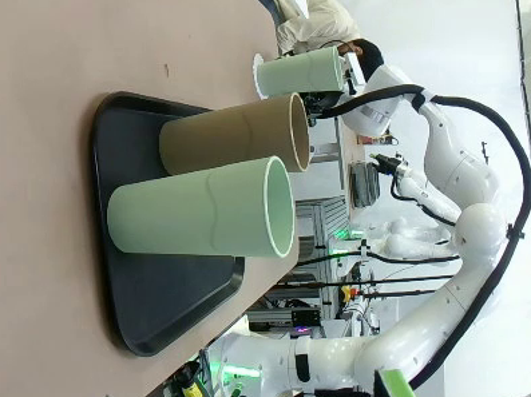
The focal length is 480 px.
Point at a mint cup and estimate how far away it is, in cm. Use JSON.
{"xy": [232, 210], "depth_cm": 38.5}
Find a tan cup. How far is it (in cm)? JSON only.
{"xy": [268, 127], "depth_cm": 48.4}
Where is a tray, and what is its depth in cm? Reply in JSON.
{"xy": [161, 294], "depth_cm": 51.6}
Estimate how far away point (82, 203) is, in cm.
40.7
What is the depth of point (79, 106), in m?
0.410
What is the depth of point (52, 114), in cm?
37.3
